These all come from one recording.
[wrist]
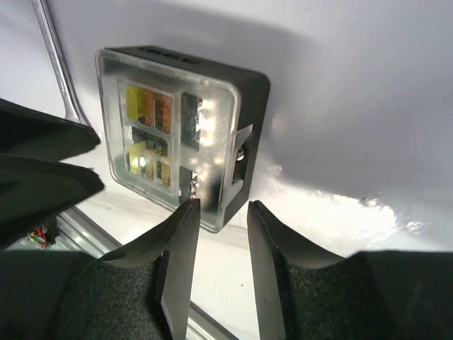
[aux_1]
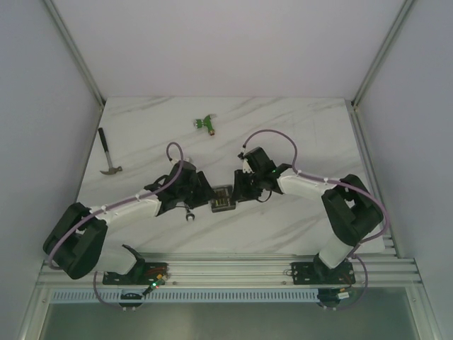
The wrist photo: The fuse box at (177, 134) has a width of 95 millimeters.
